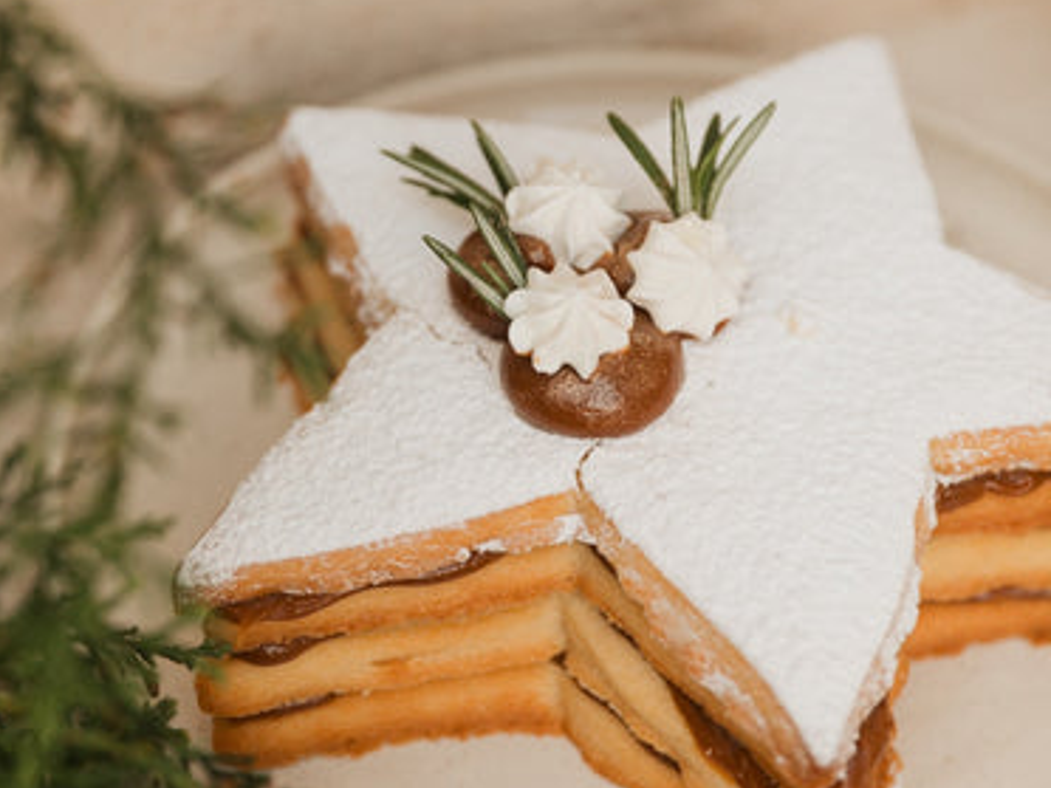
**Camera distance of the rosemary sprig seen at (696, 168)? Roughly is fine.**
About 48 centimetres.

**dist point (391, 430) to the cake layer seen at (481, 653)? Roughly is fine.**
About 5 centimetres.

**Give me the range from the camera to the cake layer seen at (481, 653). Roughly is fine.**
About 49 centimetres.

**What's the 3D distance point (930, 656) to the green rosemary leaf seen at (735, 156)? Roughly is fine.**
About 10 centimetres.

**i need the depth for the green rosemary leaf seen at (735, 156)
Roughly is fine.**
About 49 centimetres.

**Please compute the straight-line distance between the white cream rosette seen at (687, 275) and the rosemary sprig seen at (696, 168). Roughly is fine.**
About 3 centimetres.

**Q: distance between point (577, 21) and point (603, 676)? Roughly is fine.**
About 18 centimetres.

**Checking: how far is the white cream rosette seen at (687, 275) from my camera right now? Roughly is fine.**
About 46 centimetres.

